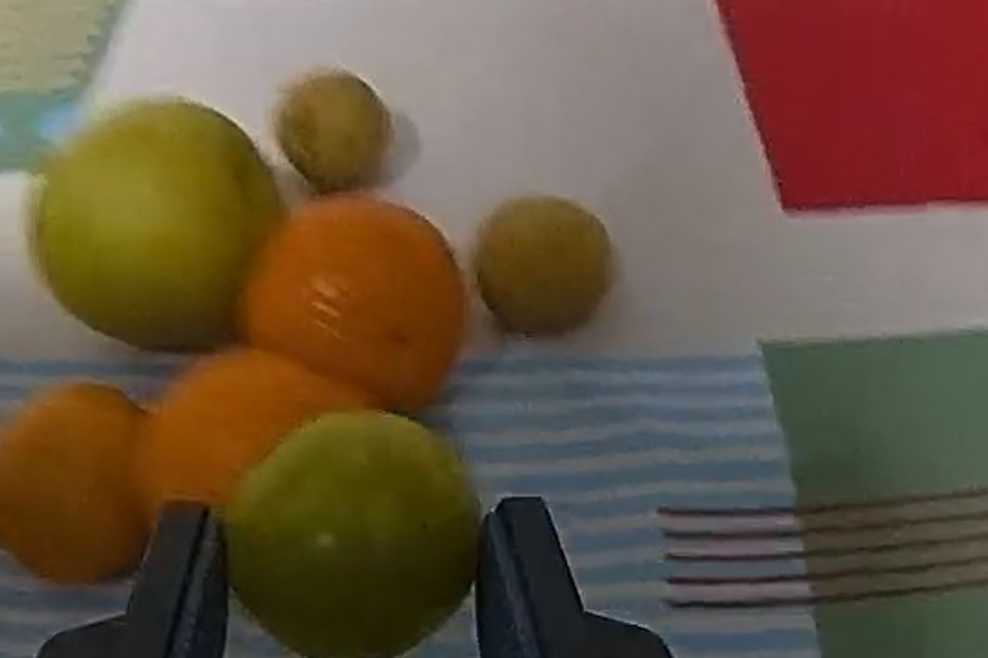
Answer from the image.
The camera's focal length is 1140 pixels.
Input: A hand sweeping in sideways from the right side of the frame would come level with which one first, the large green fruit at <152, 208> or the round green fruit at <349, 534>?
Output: the round green fruit
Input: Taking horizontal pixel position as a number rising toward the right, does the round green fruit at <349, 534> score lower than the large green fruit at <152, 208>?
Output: no
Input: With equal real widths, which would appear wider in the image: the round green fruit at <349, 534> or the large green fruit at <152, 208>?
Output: the round green fruit
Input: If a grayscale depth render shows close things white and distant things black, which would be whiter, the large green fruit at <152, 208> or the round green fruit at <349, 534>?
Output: the round green fruit
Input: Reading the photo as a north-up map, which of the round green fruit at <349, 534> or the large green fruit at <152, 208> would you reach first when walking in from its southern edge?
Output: the round green fruit
